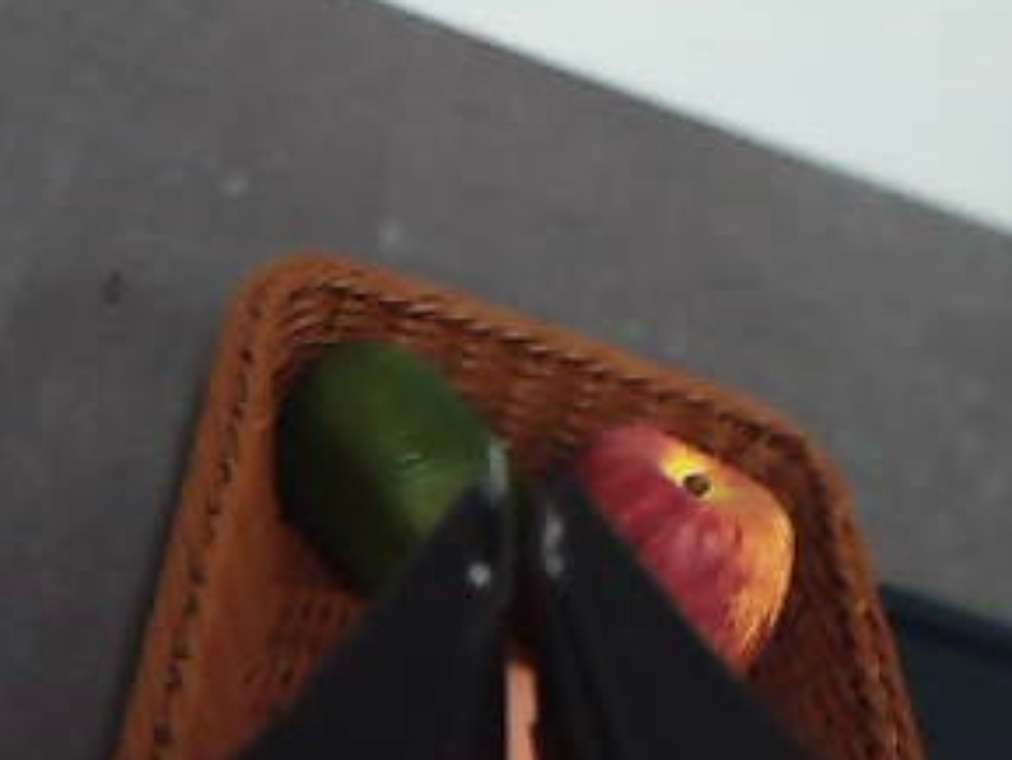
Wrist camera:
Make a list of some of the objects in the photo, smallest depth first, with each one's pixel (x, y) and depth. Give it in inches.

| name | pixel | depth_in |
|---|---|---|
| red apple | [705, 530] | 16.4 |
| green avocado | [376, 446] | 16.8 |

